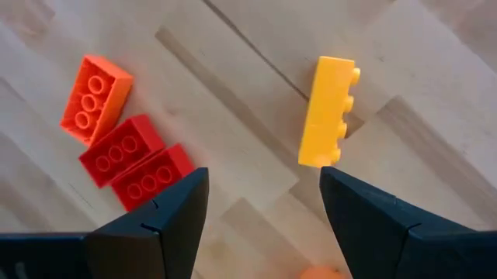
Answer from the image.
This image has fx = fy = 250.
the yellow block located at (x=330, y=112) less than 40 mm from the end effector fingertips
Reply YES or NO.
NO

